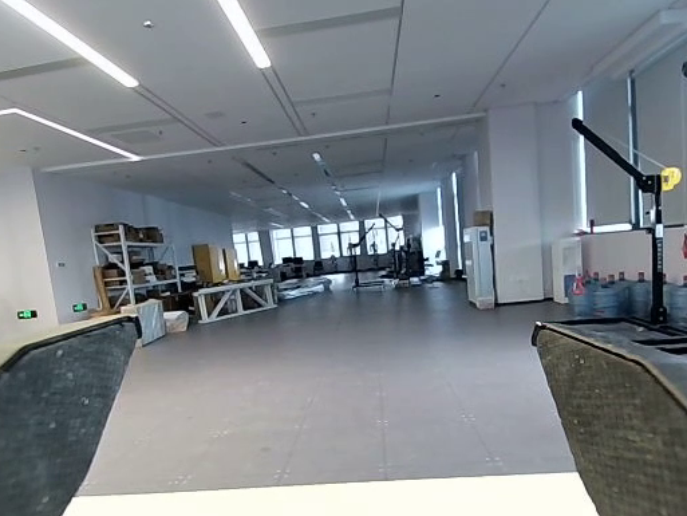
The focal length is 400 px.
1. From the camera's point of view, is point <355, 503> or point <83, 382> farther away?
[A] point <83, 382> [B] point <355, 503>
[B]
2. What's the camera depth reading for point <103, 349>?
[A] 88 mm [B] 187 mm
[A]
3. Assess if point <193, 504> is at a larger distance from the camera than point <15, 398>.
[A] No [B] Yes
[B]
4. camera to point <51, 413> distance pls
[A] 73 mm [B] 144 mm [C] 37 mm
[A]
5. At what distance from the camera does point <489, 515> appear?
[A] 143 mm [B] 599 mm [C] 230 mm [D] 371 mm
[D]
6. I need the actual distance from point <103, 349> to point <83, 382>, not the on-screen one.
9 mm
